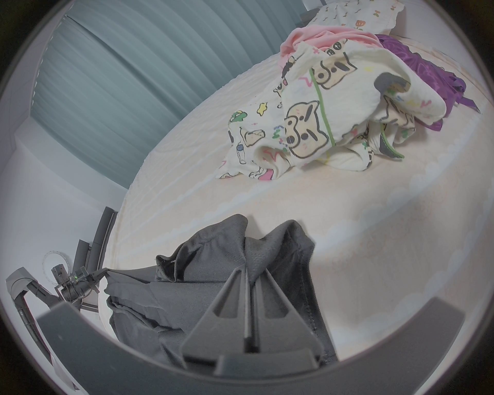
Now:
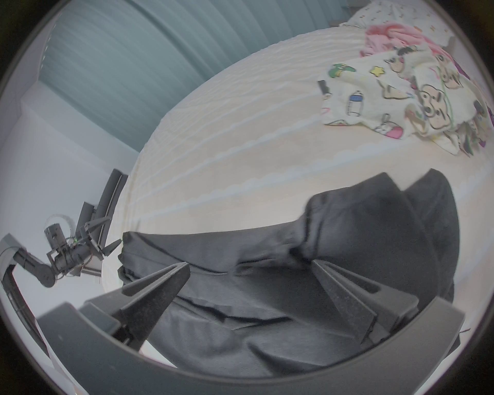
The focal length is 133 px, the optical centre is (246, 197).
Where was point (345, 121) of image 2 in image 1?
[229, 173]
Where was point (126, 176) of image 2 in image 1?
[116, 214]
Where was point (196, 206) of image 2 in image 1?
[150, 247]
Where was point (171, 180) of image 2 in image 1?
[140, 225]
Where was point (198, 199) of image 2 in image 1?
[151, 243]
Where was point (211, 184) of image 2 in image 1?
[158, 231]
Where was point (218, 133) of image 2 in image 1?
[168, 185]
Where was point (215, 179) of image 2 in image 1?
[160, 227]
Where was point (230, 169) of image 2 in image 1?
[167, 220]
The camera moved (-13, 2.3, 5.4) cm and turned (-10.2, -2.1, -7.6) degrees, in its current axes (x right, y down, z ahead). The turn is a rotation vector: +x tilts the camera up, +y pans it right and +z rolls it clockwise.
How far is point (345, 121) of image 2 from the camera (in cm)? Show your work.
Match in image 1: (229, 173)
Lens distortion: too large to triangulate
Estimated depth ≈ 12.6 cm
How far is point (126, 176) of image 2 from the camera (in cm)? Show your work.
Match in image 1: (116, 214)
Lens distortion: too large to triangulate
Estimated depth ≈ 160.8 cm
